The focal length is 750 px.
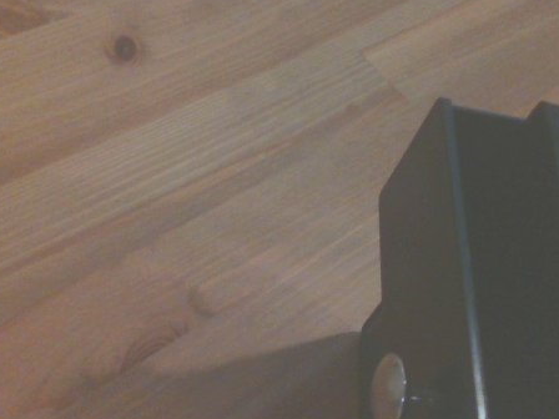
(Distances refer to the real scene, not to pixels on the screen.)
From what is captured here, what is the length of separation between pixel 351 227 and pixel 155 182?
0.326 ft

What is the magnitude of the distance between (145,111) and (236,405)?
0.16 m

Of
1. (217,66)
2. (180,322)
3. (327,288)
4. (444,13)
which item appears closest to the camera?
(180,322)

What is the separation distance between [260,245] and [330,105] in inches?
4.11

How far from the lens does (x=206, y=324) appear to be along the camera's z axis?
0.33m

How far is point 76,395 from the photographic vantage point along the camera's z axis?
0.30 m

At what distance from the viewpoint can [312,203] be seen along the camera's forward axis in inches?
15.04

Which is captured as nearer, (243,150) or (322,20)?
(243,150)

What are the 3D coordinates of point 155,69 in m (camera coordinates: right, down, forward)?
(-0.066, -0.075, 0.406)

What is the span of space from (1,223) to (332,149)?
17.0cm

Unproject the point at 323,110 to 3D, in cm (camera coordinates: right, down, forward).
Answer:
(2.5, -5.5, 41.9)

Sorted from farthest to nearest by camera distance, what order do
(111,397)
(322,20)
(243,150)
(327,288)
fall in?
(322,20) → (243,150) → (327,288) → (111,397)

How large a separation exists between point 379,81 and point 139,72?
0.14m

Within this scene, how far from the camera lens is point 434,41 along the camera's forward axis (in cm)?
47.3

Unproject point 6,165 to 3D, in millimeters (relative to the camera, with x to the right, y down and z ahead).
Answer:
(-125, -21, 353)

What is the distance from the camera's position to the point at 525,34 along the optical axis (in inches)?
19.67

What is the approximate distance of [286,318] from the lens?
0.34m

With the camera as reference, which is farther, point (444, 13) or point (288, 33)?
point (444, 13)

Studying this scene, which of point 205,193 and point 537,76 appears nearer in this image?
point 205,193

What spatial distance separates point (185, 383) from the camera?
316mm

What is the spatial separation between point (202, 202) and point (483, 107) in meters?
0.19

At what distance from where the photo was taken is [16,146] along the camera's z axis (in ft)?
1.18

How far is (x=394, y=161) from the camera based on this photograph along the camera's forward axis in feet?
1.35
